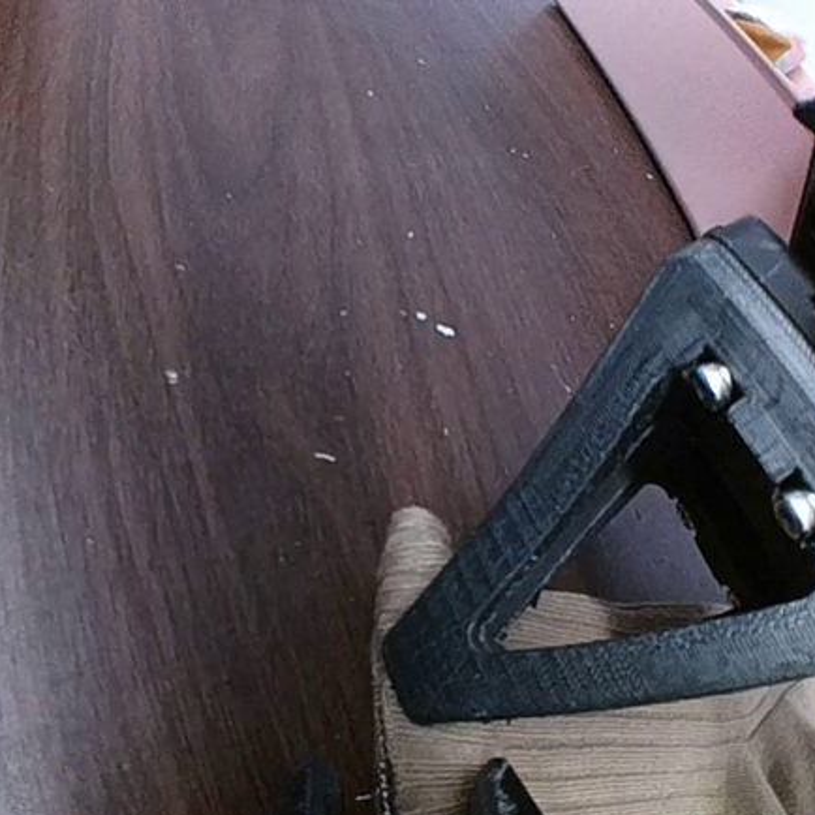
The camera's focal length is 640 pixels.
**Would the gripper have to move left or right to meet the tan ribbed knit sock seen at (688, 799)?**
Right

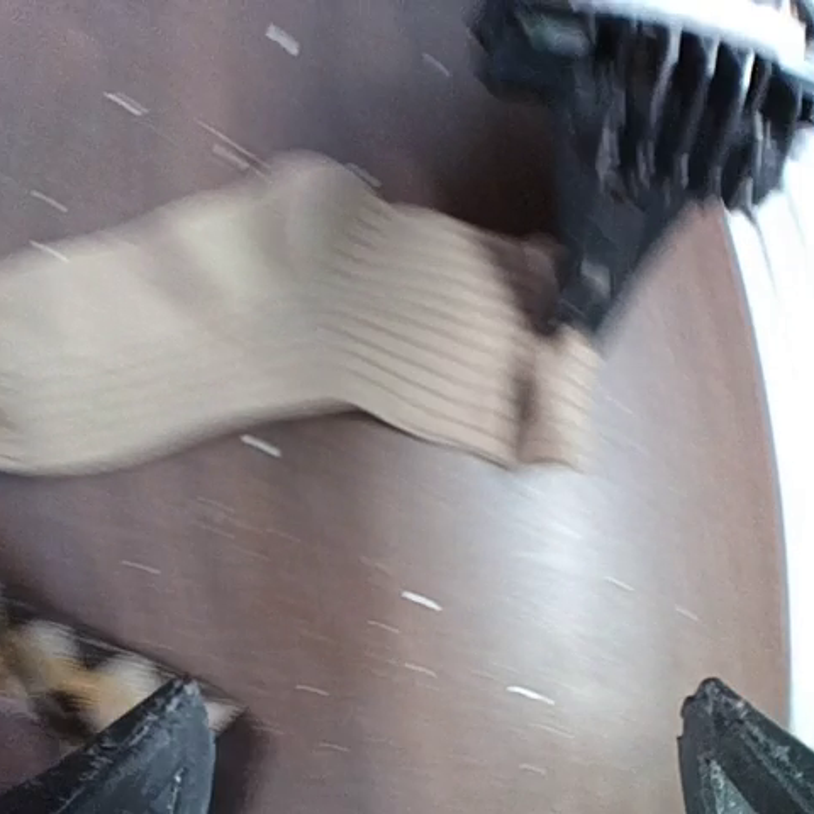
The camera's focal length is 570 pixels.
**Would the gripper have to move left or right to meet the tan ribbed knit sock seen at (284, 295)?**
Left

